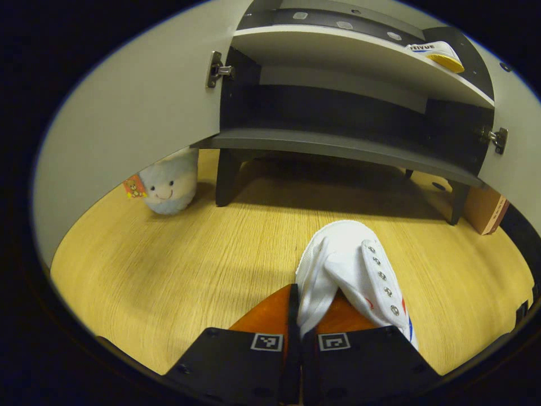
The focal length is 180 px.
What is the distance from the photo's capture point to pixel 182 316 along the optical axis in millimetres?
140

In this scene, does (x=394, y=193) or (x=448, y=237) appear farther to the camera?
(x=394, y=193)

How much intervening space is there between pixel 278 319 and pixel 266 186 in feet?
0.979

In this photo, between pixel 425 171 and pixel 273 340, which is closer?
pixel 273 340

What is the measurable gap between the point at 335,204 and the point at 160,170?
294 mm

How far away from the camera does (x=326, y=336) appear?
0.186 feet

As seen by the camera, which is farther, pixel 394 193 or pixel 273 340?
pixel 394 193

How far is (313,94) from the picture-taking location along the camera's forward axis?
15.53 inches

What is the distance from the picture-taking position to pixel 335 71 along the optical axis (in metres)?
0.334

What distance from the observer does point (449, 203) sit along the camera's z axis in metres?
0.303

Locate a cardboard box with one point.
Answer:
(484, 209)

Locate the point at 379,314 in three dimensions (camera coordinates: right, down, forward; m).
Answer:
(0.057, 0.071, 0.068)

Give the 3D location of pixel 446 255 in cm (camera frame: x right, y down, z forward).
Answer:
(27.9, 9.8, 17.4)

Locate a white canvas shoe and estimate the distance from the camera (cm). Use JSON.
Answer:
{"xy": [355, 270], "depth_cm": 10.2}

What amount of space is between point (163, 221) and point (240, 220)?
5.48 inches

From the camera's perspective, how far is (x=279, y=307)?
0.100 meters

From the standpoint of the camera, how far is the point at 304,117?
1.459ft

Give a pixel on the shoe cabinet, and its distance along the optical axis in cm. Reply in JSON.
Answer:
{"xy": [346, 149], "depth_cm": 23.4}

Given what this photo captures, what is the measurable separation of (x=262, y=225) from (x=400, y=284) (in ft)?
0.696

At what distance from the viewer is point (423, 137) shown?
0.352 m

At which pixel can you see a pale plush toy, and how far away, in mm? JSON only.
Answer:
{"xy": [169, 183], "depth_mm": 243}
